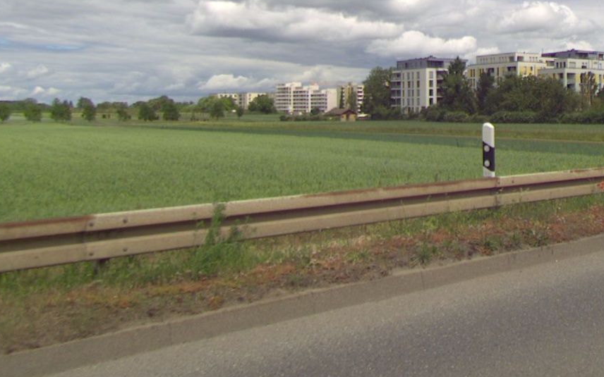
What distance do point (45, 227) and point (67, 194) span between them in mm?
6730

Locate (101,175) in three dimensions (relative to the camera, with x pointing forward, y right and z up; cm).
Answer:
(2386, -621, 49)

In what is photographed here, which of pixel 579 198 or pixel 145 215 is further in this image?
pixel 145 215

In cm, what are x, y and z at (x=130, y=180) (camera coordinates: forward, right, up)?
(2160, -483, 30)

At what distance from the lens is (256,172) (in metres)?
23.0

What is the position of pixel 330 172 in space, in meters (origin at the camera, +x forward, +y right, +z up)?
(23.23, 1.00, 0.52)

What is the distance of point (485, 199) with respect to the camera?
702cm

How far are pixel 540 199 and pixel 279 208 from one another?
7.53 m

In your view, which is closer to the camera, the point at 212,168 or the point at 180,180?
the point at 180,180

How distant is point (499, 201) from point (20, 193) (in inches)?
646

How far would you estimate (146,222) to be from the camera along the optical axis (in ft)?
42.8

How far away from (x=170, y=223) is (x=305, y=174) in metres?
10.1

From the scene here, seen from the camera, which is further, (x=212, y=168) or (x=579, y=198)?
(x=212, y=168)

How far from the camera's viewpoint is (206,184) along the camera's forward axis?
2047 centimetres

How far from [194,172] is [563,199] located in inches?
716

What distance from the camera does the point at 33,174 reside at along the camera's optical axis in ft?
87.0

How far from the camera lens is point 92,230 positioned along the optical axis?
12.6 meters

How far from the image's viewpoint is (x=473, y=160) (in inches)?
1147

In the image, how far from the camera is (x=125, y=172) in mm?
25016

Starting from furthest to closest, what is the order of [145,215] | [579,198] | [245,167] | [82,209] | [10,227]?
[245,167], [82,209], [145,215], [10,227], [579,198]

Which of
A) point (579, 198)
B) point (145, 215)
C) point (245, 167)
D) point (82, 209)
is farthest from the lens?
point (245, 167)

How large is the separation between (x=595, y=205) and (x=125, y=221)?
848 cm

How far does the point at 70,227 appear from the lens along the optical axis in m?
12.6
